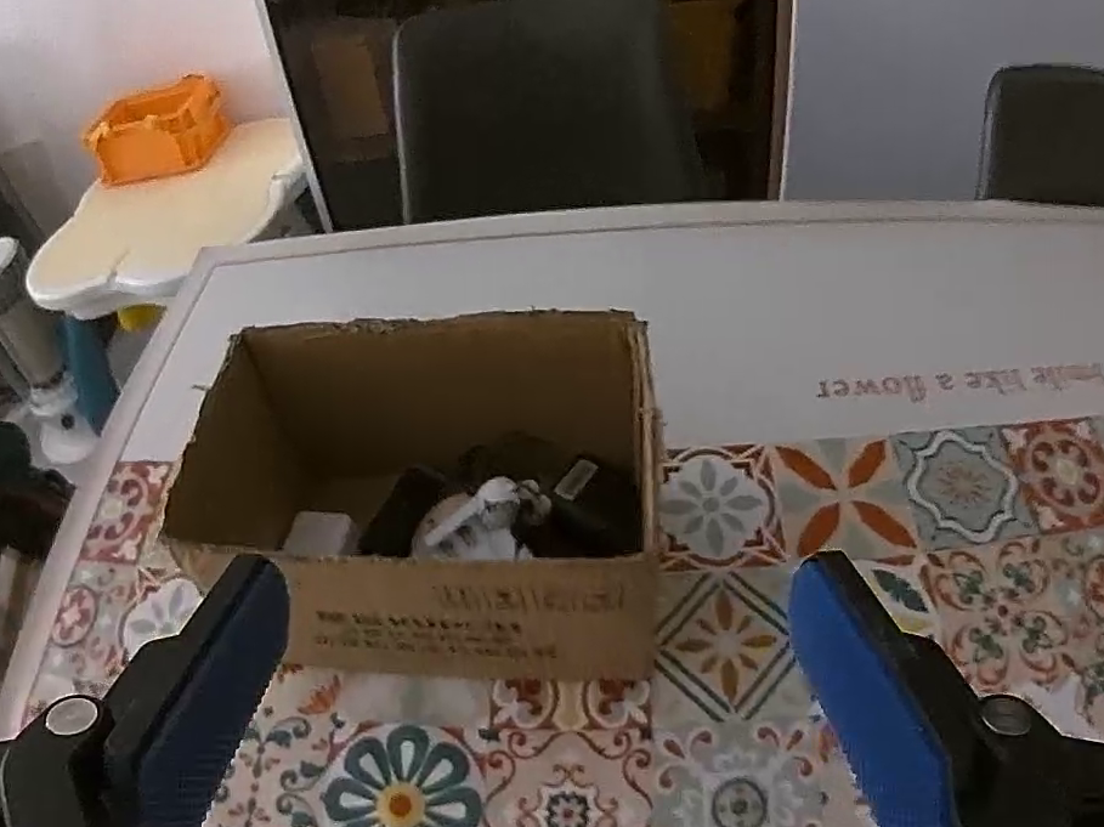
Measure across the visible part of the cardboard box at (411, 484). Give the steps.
Real size ≈ 19.8 cm
Edge pixels: (411, 321), (411, 673)
Size in the image = 673 - 321 = 352 px
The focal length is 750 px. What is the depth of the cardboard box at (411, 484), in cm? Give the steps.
Distance from the camera = focal length × real size / size in the image = 750 × 19.8 / 352 = 42.2 cm
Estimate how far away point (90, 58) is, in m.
1.49
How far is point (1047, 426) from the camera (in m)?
0.48
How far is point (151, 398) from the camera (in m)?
0.61
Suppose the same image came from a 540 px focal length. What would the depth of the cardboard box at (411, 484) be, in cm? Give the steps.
Distance from the camera = focal length × real size / size in the image = 540 × 19.8 / 352 = 30.4 cm
